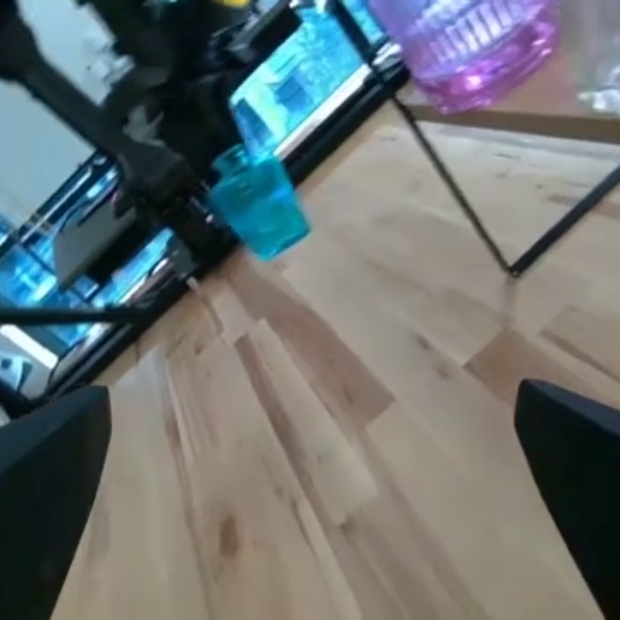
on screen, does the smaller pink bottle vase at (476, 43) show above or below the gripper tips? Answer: above
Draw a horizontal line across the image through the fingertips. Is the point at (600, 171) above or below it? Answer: above
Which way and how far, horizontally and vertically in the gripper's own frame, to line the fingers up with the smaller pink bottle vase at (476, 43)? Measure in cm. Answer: right: 7.9 cm / up: 7.9 cm
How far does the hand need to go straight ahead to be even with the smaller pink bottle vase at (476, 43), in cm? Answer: 16.4 cm
